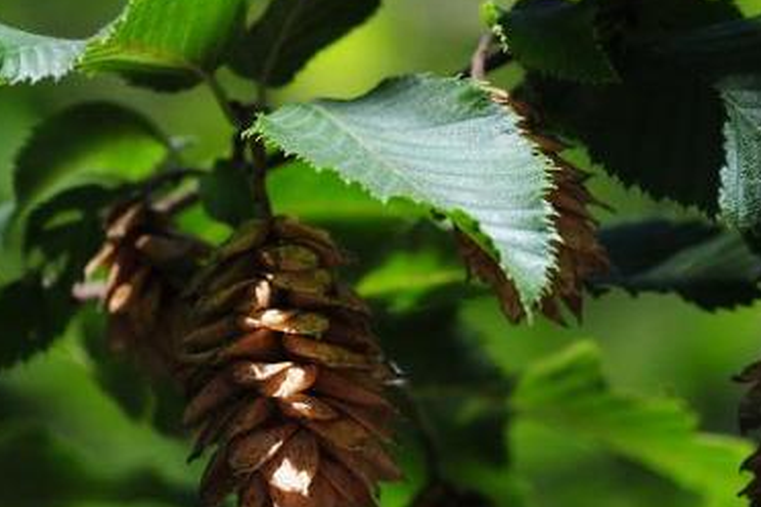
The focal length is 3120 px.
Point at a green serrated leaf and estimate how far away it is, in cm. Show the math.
Position in the image: (436, 162)
Edges: (287, 105), (551, 219)
Size in the image = √((551 - 287)² + (219 - 105)²) = 288 px
Actual size ≈ 3.5 cm
Distance = focal length × actual size / size in the image = 3120 × 3.5 / 288 = 37.9 cm
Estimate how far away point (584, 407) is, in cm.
50.0
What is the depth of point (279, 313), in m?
0.382
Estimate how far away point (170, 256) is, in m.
0.421
